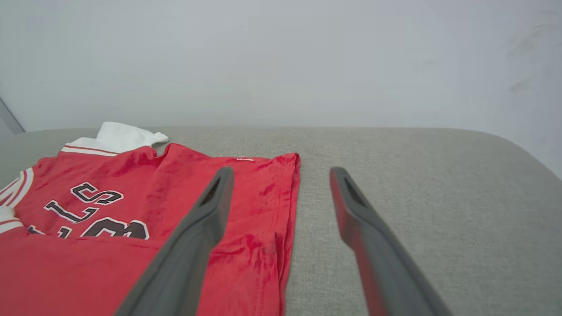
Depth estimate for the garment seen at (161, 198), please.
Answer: 11.3 in.
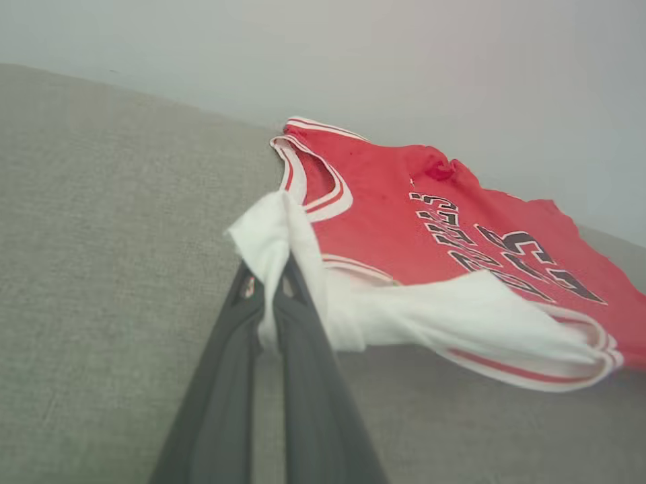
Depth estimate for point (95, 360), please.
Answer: 5.6 in.
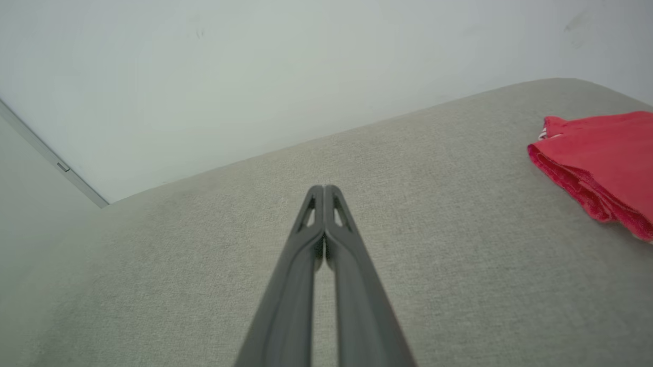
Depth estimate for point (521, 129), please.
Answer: 12.6 in.
